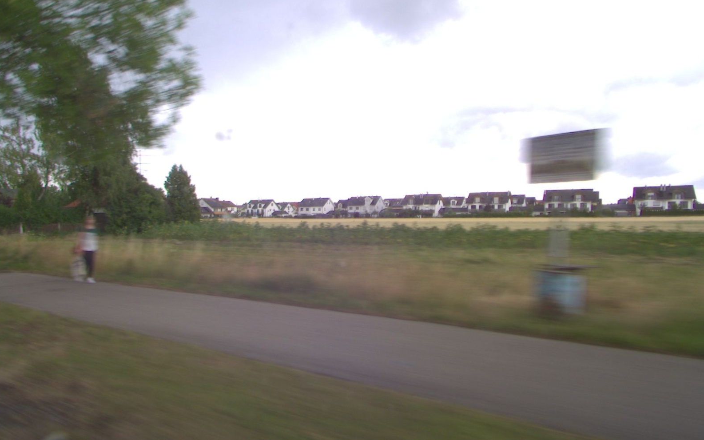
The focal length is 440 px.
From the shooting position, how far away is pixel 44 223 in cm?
3735

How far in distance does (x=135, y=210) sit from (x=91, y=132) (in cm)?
3545

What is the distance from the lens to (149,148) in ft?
30.1

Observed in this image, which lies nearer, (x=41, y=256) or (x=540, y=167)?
(x=540, y=167)

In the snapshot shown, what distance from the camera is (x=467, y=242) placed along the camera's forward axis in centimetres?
2249

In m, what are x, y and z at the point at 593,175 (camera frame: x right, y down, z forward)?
(3.41, -0.60, 6.40)

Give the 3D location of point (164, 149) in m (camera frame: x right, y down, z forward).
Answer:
(-4.04, -1.46, 9.18)

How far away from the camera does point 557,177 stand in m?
6.74

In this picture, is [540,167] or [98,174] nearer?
[540,167]

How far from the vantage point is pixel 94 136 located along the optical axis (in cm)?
969

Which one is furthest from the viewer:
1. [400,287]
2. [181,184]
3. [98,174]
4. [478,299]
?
[181,184]

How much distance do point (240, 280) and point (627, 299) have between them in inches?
306

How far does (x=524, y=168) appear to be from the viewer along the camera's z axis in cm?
705

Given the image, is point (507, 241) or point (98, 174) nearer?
point (507, 241)

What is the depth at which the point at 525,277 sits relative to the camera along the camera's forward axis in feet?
34.6

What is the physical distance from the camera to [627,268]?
40.1 ft

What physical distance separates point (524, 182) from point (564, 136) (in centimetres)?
86

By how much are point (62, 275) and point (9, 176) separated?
34.0 m

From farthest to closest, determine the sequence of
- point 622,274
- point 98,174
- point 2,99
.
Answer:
point 98,174 → point 622,274 → point 2,99

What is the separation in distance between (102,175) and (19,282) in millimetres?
30270

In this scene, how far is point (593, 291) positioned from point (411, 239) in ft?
60.6

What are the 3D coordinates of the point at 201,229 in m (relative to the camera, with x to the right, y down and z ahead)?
(-12.97, 0.78, 36.88)

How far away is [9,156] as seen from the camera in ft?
111
